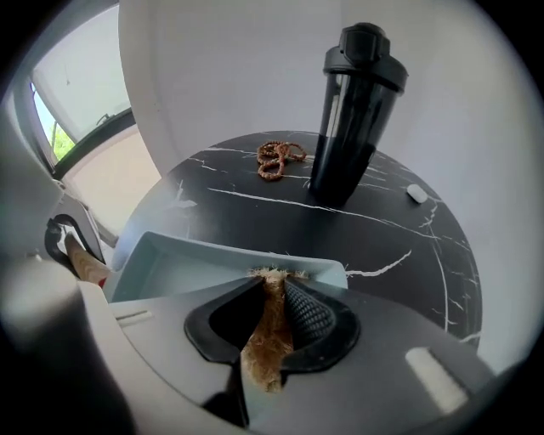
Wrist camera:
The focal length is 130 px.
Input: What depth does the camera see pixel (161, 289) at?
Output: about 102 mm
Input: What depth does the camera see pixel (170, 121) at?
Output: about 382 mm
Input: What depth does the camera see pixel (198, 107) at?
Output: about 402 mm
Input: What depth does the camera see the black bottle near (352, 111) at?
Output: about 99 mm
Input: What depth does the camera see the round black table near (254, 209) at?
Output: about 183 mm
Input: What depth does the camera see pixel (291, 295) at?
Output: about 93 mm
